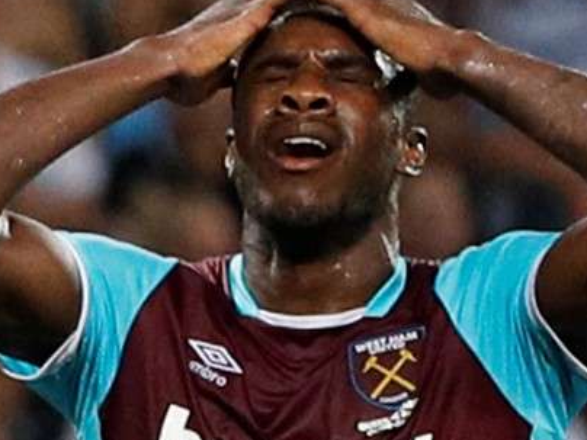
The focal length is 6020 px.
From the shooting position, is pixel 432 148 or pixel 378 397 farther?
pixel 432 148

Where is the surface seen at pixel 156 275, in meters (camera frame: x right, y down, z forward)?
(-0.24, 0.10, 10.49)

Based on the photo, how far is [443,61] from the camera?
33.1ft

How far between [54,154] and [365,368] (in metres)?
0.64

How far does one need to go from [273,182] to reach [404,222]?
792cm

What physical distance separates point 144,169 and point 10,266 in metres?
8.72

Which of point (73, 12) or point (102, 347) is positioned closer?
point (102, 347)

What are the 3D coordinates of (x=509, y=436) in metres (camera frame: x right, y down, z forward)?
(0.36, 0.36, 10.04)

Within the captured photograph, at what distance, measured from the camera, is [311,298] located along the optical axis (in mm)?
10351

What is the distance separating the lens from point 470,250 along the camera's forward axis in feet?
34.4

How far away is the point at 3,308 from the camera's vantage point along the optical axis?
996cm

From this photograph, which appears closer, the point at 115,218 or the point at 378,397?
the point at 378,397

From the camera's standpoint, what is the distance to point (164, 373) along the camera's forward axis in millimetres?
10179

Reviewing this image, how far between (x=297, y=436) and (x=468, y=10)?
9279mm

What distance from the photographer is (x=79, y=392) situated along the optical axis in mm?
10241

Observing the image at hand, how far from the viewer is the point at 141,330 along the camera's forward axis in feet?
33.7

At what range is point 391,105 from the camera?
33.5ft

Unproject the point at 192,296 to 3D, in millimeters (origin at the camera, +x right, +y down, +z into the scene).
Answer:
(-175, 134, 10453)

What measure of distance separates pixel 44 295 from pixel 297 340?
0.50m

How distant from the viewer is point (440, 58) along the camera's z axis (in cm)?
1009

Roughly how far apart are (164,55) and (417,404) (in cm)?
74
